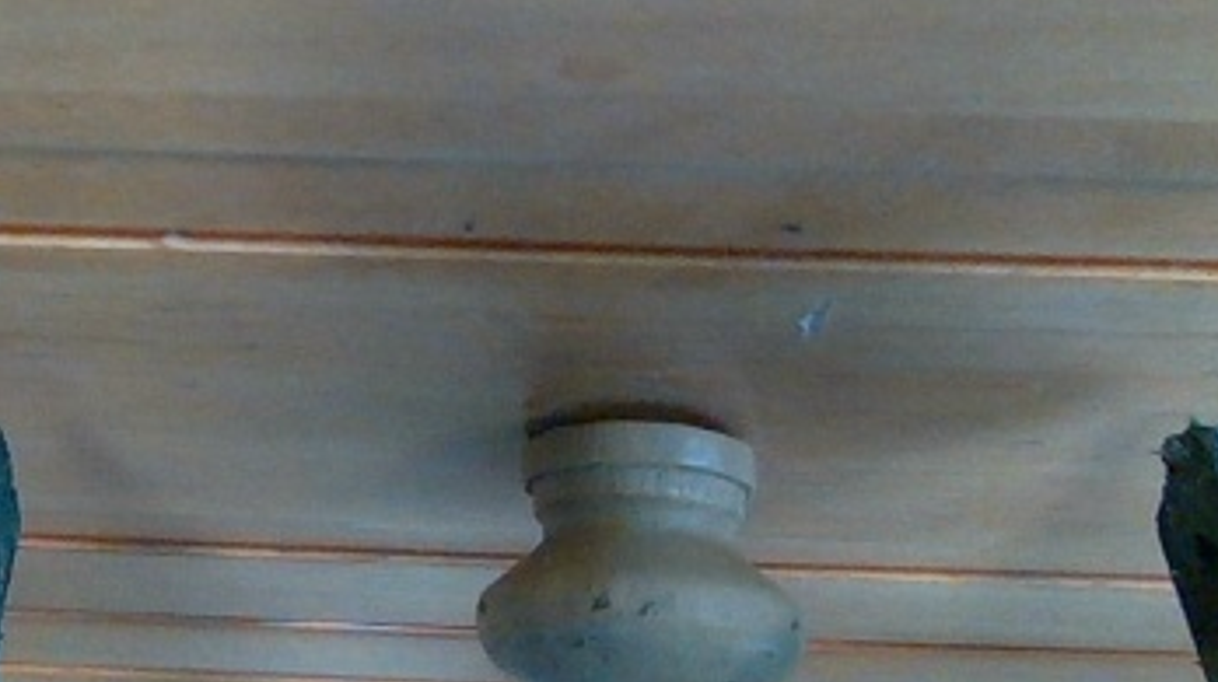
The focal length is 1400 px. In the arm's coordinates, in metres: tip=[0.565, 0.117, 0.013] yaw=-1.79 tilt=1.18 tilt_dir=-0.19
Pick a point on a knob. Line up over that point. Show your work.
Knob: at (635, 568)
Spot straight below the gripper: (556, 467)
Offset right in the image ≈ 0.006 m
Offset up in the image ≈ -0.007 m
Image right, in the arm's axes = (cos(yaw), sin(yaw)) = (cos(-1.79), sin(-1.79)) = (-0.217, -0.976)
Image up, in the arm's axes = (-sin(yaw), cos(yaw)) = (0.976, -0.217)
Move = offset right × image right + offset up × image up = 0.006 × (-0.217, -0.976) + (-0.007) × (0.976, -0.217) = (-0.008, -0.004) m
Goal = tip + move = (0.565, 0.117) + (-0.008, -0.004) = (0.557, 0.113) m
Length of the move = √((-0.008)² + (-0.004)²) = 0.009 m
Lined up before the move (within 0.02 m)? 0.009 < 0.02, so yes
